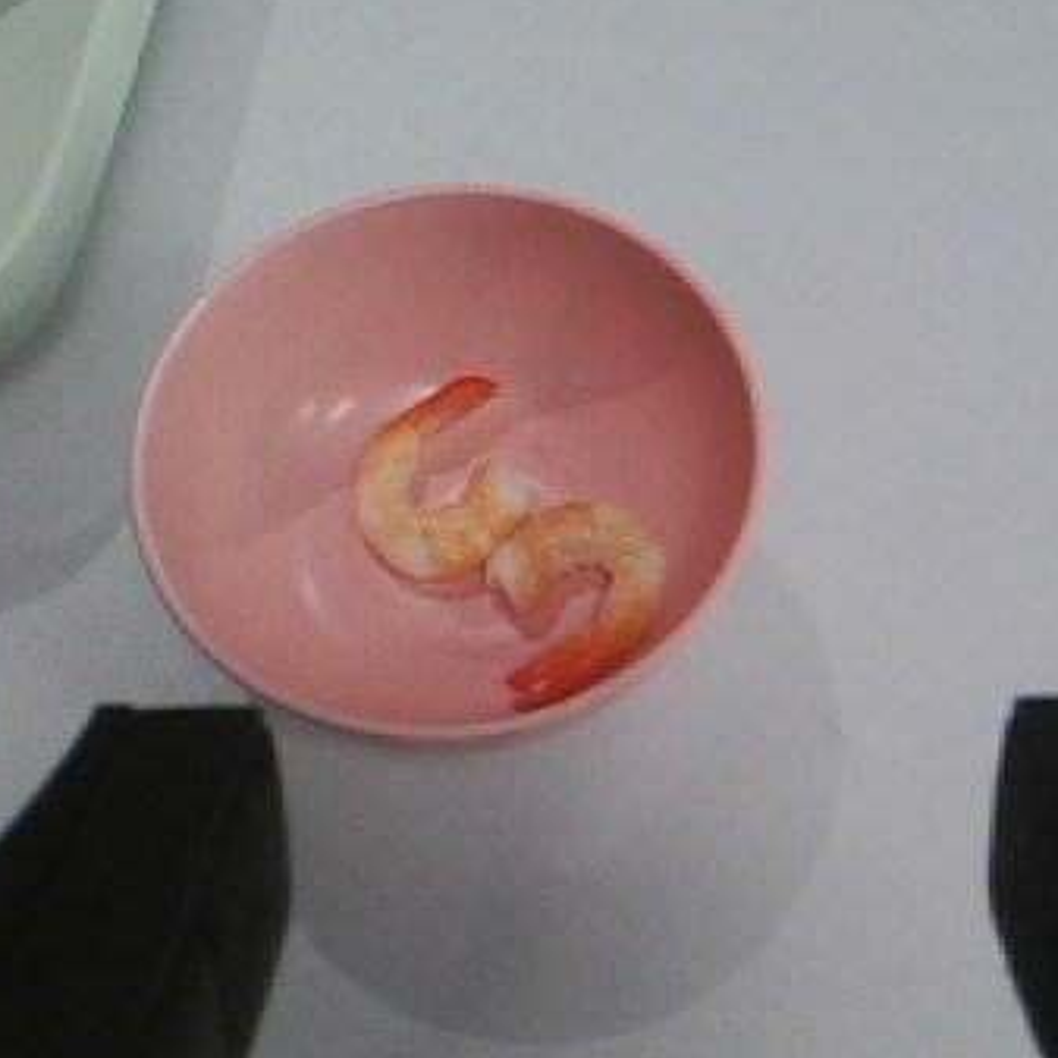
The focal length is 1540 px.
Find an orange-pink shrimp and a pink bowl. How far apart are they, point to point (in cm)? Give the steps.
Orange-pink shrimp: pixel (576, 535), depth ≈ 37.0 cm
Pink bowl: pixel (403, 293), depth ≈ 37.5 cm
Gap in the image plane ≈ 7.2 cm
Depth gap = 37.5 − 37.0 = 0.5 cm
Distance = √(gap in the image plane² + depth gap²) = √(7.2² + 0.5²) = 7.2 cm
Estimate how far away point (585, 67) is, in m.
0.466
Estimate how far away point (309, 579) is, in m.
0.369
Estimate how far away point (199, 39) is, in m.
0.467
